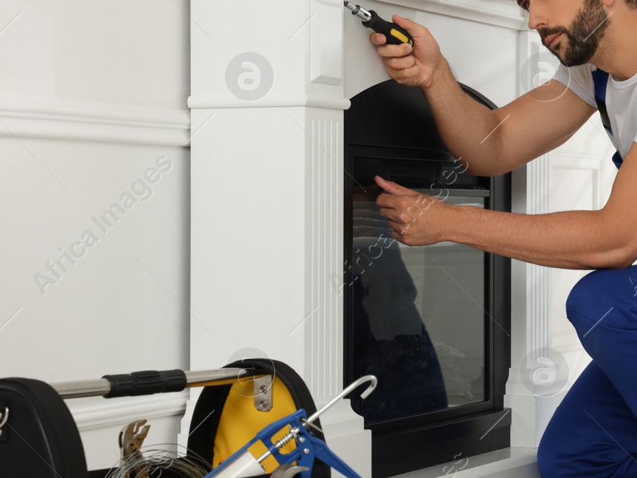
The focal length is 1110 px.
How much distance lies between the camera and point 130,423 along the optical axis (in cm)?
170

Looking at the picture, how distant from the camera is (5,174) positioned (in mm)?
1735

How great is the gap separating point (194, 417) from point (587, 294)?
2.58 feet

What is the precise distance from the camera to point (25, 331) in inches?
69.7

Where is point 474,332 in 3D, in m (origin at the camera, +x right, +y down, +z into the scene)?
(0.34, 0.20, 2.42)

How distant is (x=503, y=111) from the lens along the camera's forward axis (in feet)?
7.56

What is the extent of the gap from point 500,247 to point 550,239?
0.09m

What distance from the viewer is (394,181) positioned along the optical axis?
7.25 feet

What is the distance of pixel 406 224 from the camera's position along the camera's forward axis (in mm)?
2005

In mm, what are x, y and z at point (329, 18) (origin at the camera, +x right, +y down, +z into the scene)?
(19, -382, 1920)

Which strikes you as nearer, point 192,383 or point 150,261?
point 192,383

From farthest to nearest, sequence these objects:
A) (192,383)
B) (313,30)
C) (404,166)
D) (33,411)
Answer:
(404,166), (313,30), (192,383), (33,411)

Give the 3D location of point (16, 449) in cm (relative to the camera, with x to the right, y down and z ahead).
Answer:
(-33, 23, 125)

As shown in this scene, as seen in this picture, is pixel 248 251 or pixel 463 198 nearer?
pixel 248 251

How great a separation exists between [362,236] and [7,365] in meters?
0.70

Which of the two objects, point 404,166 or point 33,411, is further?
point 404,166

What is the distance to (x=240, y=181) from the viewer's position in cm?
193

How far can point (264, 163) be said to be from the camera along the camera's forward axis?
6.28ft

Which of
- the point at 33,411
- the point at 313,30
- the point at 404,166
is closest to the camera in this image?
the point at 33,411

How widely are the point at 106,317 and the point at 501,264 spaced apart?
953 mm

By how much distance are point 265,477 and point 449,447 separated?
938 mm

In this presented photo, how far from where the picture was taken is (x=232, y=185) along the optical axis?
194cm

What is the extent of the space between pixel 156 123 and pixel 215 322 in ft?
1.18
